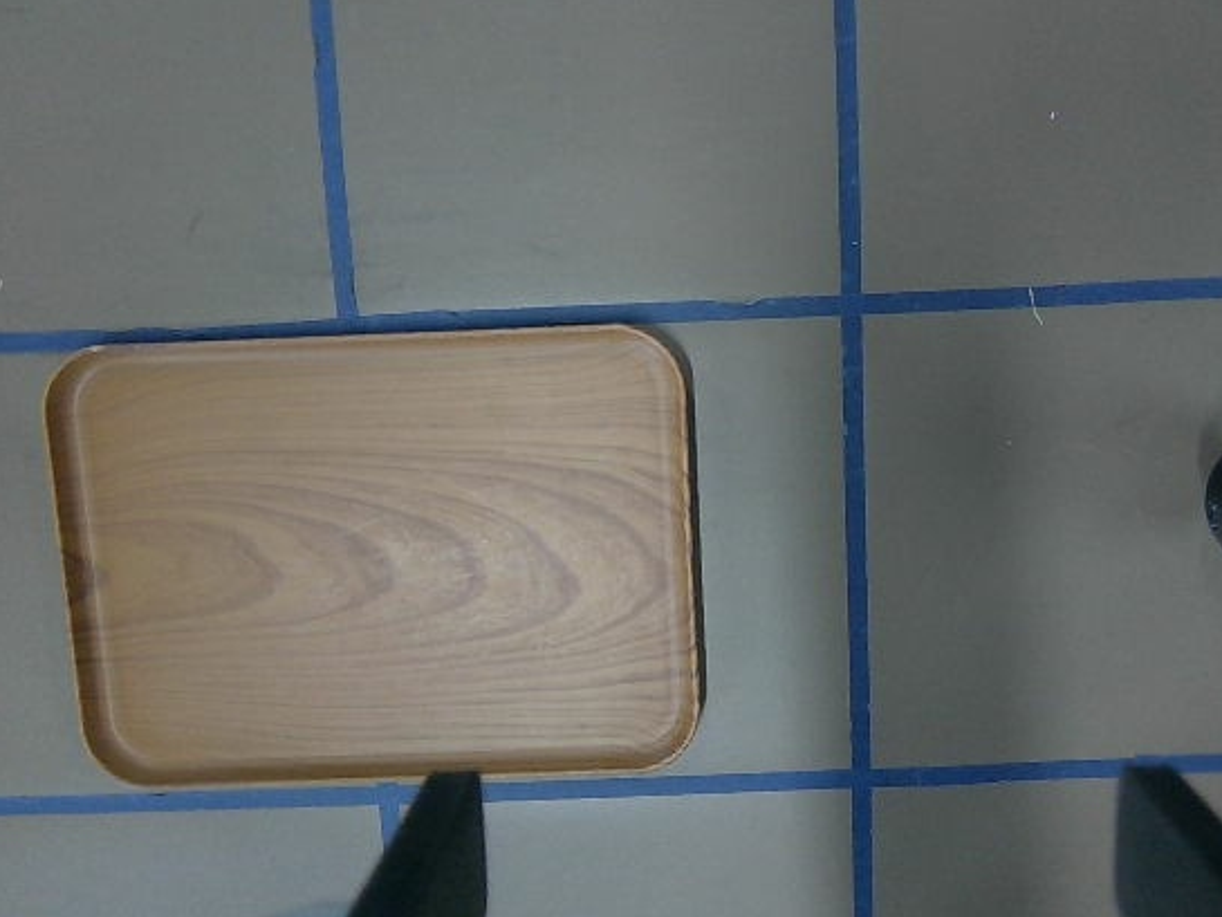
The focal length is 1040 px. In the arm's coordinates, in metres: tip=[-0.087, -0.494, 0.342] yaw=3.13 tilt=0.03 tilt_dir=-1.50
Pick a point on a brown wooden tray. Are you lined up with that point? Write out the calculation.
Brown wooden tray: at (380, 557)
Where the gripper would land: (745, 482)
Gap right in the image ≈ -0.182 m
Gap up in the image ≈ -0.034 m
Image right, in the arm's axes = (cos(yaw), sin(yaw)) = (cos(3.13), sin(3.13)) = (-1.000, 0.012)
Image up, in the arm's axes = (-sin(yaw), cos(yaw)) = (-0.012, -1.000)
Move = gap right · image right + gap up · image up = -0.182 · (-1.000, 0.012) + (-0.034) · (-0.012, -1.000) = (0.182, 0.032) m
Target = tip + move = (-0.087, -0.494) + (0.182, 0.032) = (0.095, -0.462) m
Length of the move = √(0.182² + 0.032²) = 0.185 m
Lined up (within 0.02 m)? 0.185 ≥ 0.02, so no
